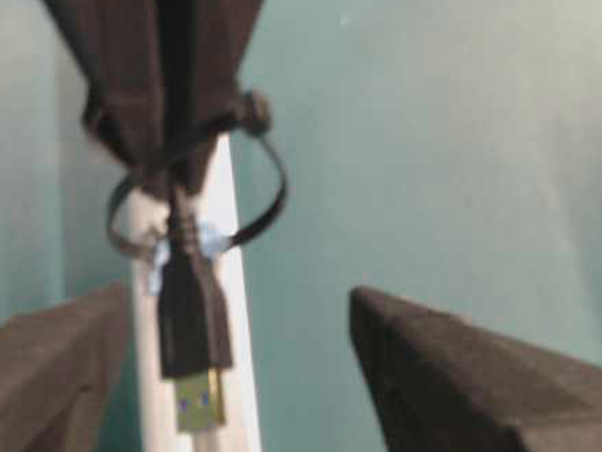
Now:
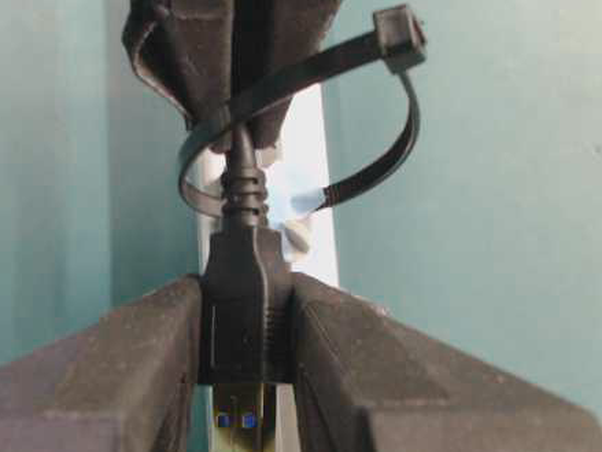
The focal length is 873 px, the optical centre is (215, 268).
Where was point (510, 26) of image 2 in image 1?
[391, 103]
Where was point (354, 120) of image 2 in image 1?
[266, 183]
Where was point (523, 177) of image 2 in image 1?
[406, 225]
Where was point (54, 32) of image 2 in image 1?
[16, 121]
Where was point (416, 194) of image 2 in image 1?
[318, 241]
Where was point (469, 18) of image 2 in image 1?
[358, 98]
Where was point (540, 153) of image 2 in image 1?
[420, 204]
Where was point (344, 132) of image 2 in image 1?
[258, 194]
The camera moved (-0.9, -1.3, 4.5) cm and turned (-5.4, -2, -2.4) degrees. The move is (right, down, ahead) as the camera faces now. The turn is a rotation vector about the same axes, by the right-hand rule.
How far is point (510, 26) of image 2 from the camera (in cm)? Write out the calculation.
Same point in image 1: (391, 103)
Lens distortion: small
Corrected for the turn = (391, 103) rotated by (5.4, 2, 2.4) degrees = (436, 23)
Disparity in x = 436 - 510 = -74 px
Pixels from centre = 436 - 215 = 221 px
Depth = (focal length * move right - pixels from centre * move ahead) / disparity = (873 * (-0.9) - 221 * 4.5) / (-74) = (-785.7 - 994.5) / (-74) = -1780.2 / (-74) = 24.1 cm
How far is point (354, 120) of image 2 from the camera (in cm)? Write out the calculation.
Same point in image 1: (266, 183)
Lens distortion: small
Corrected for the turn = (266, 183) rotated by (5.4, 2, 2.4) degrees = (303, 101)
Disparity in x = 303 - 354 = -51 px
Pixels from centre = 303 - 215 = 88 px
Depth = (focal length * move right - pixels from centre * move ahead) / disparity = (873 * (-0.9) - 88 * 4.5) / (-51) = (-785.7 - 396) / (-51) = -1181.7 / (-51) = 23.2 cm
